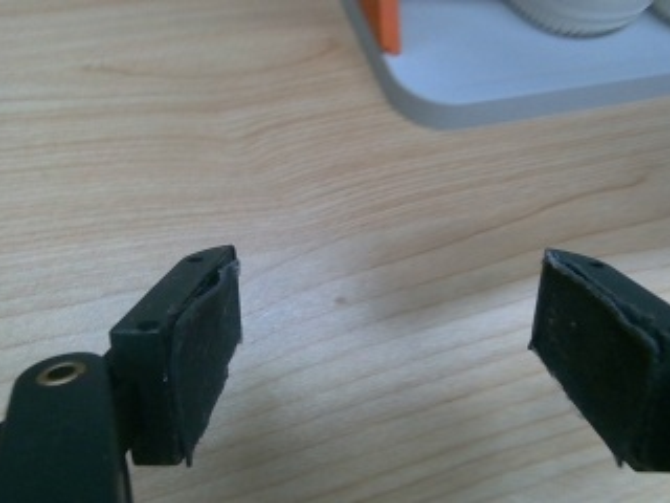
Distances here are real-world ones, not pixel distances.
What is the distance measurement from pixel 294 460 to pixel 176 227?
7.7 cm

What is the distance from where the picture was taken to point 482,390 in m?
0.122

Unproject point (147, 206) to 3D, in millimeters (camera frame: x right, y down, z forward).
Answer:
(-59, -14, 145)

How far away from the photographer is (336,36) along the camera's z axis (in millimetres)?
192

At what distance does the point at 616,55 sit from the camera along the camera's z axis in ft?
0.607

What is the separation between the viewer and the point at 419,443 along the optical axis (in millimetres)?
115

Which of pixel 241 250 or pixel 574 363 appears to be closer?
pixel 574 363

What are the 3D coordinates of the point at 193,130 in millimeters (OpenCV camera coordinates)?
(-50, -43, 162)

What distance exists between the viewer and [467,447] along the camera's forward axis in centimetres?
11.5

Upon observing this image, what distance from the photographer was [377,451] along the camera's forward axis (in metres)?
0.113

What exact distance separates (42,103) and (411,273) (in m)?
0.144

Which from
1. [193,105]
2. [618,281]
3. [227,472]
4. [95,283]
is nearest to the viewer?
[618,281]

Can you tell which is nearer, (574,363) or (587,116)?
(574,363)

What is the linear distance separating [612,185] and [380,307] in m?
0.099

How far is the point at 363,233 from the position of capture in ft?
0.474

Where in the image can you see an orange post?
(384, 19)

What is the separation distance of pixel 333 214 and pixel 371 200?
14 mm

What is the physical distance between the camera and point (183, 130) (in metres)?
0.162
